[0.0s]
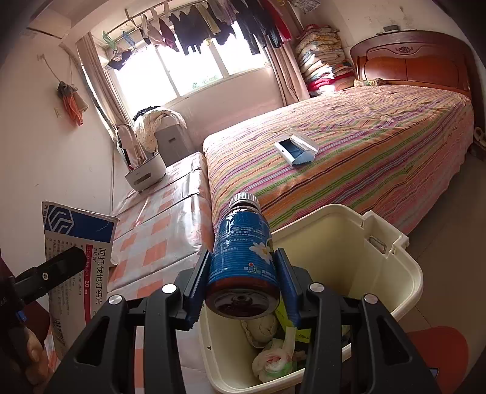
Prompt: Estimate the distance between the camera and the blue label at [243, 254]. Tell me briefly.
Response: Maybe 10cm.

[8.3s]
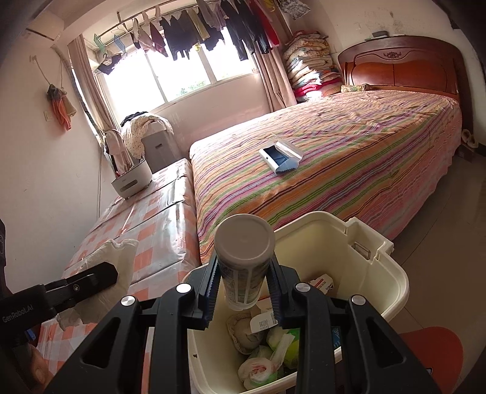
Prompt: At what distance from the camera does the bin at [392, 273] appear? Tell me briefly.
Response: Estimated at 13cm.

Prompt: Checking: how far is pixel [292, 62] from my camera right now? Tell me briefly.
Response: Roughly 205cm.

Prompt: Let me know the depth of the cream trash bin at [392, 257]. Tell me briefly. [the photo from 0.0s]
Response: About 15cm from the camera.

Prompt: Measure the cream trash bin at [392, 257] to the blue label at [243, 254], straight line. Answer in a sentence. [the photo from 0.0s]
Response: The distance is about 17cm.

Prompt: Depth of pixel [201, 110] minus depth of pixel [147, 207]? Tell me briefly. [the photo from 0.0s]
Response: 185cm behind.

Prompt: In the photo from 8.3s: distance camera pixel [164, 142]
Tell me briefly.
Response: 199cm.

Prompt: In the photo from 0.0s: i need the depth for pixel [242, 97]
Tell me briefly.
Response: About 248cm from the camera.

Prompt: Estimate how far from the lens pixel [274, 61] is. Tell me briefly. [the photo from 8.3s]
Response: About 215cm.

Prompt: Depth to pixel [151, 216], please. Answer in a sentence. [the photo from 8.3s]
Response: The depth is 48cm.

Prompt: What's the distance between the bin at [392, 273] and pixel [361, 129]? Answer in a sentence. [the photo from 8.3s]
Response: My estimate is 49cm.

